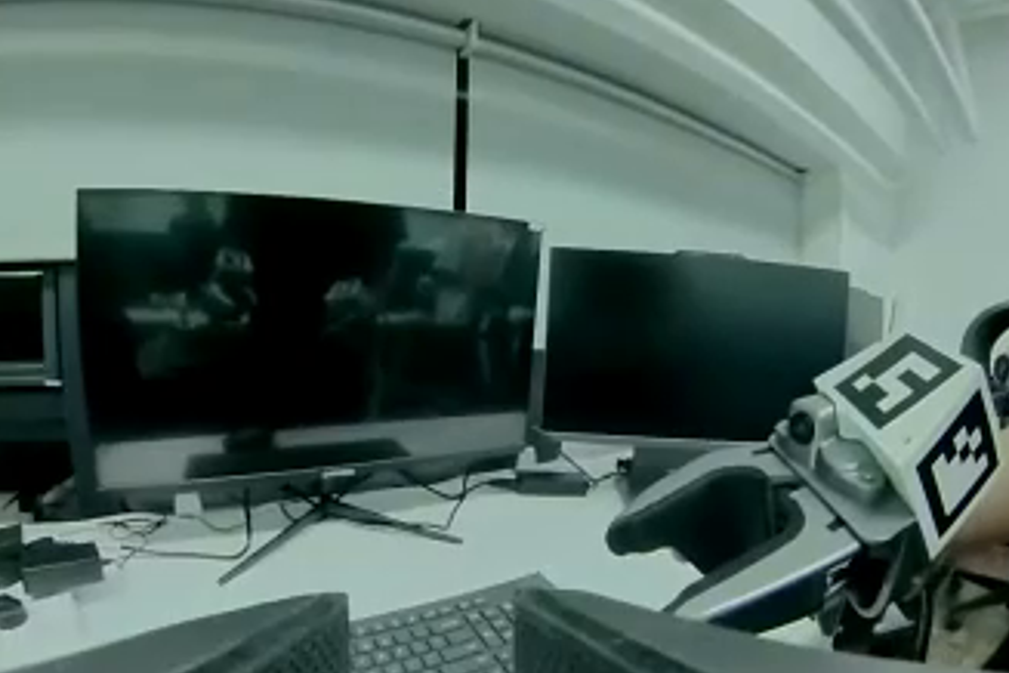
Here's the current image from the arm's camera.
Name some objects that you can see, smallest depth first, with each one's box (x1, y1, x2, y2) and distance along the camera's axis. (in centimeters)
1. black computer monitor: [77, 191, 540, 494]; 52.7 cm
2. black computer monitor: [540, 250, 849, 445]; 73.0 cm
3. black power adapter: [491, 469, 592, 497]; 82.2 cm

